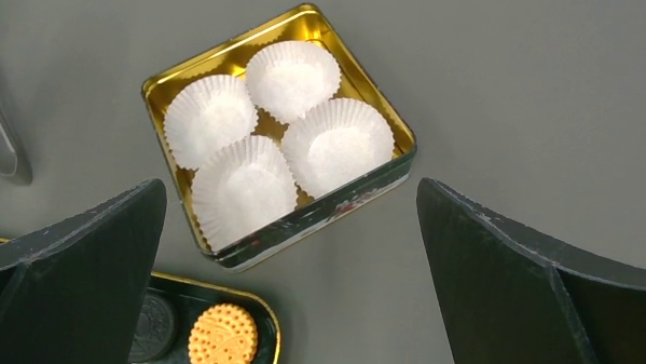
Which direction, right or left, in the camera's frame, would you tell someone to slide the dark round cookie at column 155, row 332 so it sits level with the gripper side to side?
Right.
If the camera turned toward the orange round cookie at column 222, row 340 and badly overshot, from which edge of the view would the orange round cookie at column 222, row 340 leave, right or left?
Right.
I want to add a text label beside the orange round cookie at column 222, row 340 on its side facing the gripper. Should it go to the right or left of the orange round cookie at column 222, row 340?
Right.
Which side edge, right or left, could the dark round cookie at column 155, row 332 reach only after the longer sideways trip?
Right.
